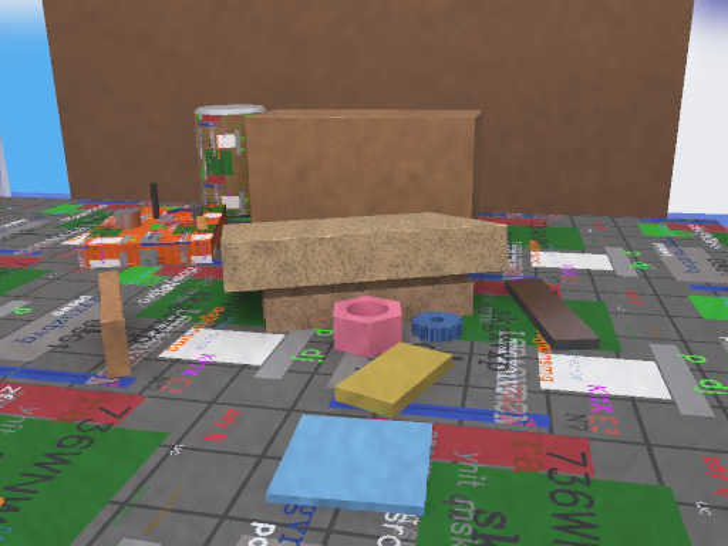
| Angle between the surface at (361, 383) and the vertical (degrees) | 90 |
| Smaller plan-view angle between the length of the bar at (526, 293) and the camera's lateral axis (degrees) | 87 |
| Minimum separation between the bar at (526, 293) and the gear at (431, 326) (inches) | 1.8 |
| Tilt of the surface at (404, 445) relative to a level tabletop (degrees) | 0 |
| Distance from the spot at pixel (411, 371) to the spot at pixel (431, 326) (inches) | 2.3 |
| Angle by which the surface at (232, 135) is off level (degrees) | 90 |
